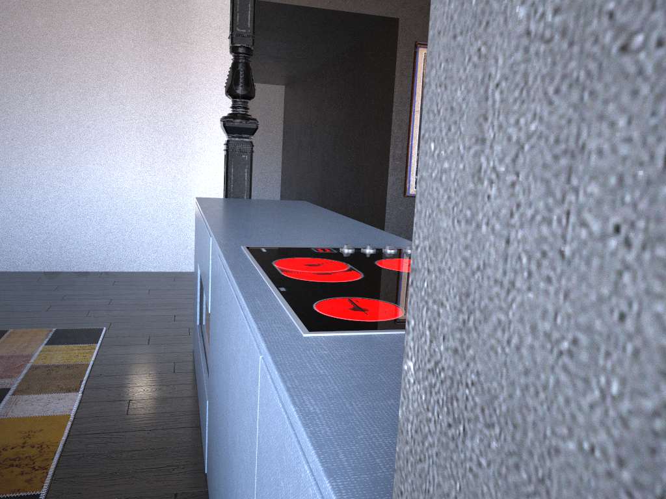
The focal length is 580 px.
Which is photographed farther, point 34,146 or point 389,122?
point 389,122

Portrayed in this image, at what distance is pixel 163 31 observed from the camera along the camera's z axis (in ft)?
16.0

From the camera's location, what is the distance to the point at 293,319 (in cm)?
85

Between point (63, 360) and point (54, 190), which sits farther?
point (54, 190)

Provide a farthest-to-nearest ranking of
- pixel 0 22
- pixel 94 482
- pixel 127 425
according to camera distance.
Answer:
pixel 0 22, pixel 127 425, pixel 94 482

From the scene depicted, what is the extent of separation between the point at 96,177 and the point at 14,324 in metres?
1.82

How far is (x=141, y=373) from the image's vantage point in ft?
9.21

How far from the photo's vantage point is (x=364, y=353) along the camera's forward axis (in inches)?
28.5

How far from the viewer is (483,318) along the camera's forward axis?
0.19 m

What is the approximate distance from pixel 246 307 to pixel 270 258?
1.40 ft

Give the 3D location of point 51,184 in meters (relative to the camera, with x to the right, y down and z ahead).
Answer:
(-2.37, -0.57, 4.84)

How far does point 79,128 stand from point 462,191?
520cm

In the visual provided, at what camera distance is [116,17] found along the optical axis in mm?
4757

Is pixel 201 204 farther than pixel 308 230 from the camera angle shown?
Yes

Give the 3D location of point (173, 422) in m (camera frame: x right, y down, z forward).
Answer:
(-0.64, 0.68, 2.32)

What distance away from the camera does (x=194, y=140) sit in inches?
200

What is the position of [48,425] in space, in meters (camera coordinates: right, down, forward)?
(-1.09, 0.66, 2.22)

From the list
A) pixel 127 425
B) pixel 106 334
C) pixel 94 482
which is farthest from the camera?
pixel 106 334

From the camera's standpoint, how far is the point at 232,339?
3.65 feet

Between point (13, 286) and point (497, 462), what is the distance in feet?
16.0

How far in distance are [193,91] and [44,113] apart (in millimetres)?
1217

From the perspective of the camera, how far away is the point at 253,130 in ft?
10.8

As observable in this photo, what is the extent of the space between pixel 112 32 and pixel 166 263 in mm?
1991
